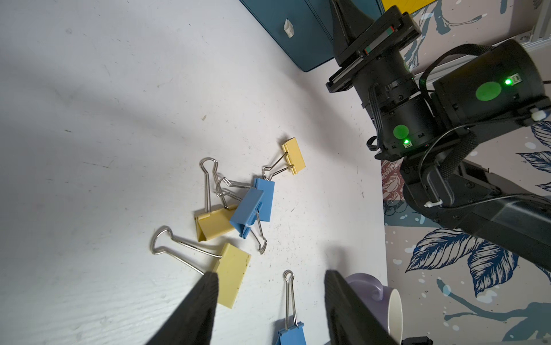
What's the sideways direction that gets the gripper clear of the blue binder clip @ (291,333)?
left
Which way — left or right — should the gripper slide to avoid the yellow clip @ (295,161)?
left
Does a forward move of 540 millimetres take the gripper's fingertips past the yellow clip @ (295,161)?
yes
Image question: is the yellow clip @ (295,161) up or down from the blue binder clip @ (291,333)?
up
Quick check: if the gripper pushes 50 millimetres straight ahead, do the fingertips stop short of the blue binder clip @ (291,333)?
yes
